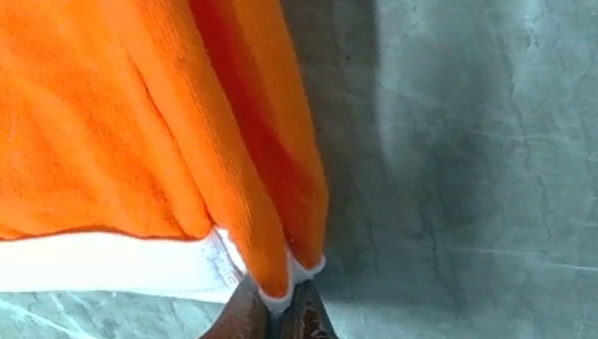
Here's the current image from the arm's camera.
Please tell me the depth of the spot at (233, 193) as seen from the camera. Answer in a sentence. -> It's 118 millimetres away.
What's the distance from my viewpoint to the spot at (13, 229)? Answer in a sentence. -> It's roughly 152 millimetres from the lens.
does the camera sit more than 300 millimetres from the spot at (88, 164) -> No
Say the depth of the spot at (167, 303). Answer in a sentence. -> That's 172 millimetres.
